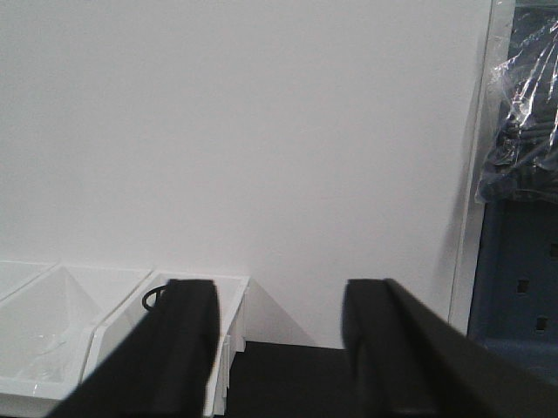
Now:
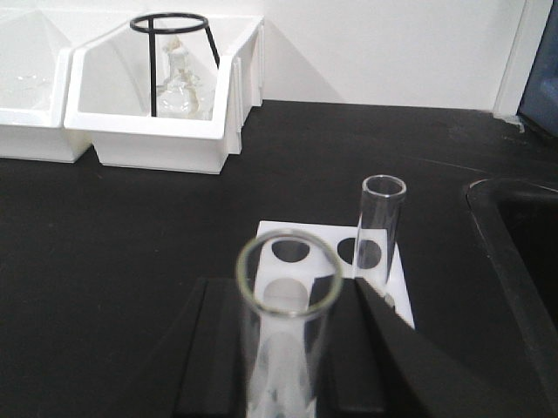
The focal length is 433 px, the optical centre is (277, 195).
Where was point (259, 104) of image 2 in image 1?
[242, 349]
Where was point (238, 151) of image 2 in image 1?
[223, 412]
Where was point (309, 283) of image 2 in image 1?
out of view
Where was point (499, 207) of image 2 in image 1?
out of view
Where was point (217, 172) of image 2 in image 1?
out of view
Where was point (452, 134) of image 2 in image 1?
hidden
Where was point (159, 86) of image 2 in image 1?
hidden
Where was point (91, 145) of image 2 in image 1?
hidden
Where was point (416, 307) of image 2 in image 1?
out of view
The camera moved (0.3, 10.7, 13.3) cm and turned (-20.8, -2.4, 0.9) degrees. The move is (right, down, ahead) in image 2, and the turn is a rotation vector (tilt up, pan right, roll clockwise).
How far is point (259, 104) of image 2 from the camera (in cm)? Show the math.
Same point in image 1: (242, 349)
Lens distortion: small
Corrected for the turn = (242, 349) rotated by (20.8, 2.4, -0.9) degrees = (263, 186)
Disparity in y = 186 - 104 = 82 px
Pixels from centre = 186 - 195 = -9 px
Depth = (focal length * move down - pixels from centre * move ahead) / disparity = (433 * 10.7 - (-9) * 13.3) / 82 = (4633.1 - (-119.7)) / 82 = 4752.8 / 82 = 58.0 cm
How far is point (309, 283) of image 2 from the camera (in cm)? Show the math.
Same point in image 1: out of view, so can't triangulate
Estimated depth ≈ 11.9 cm
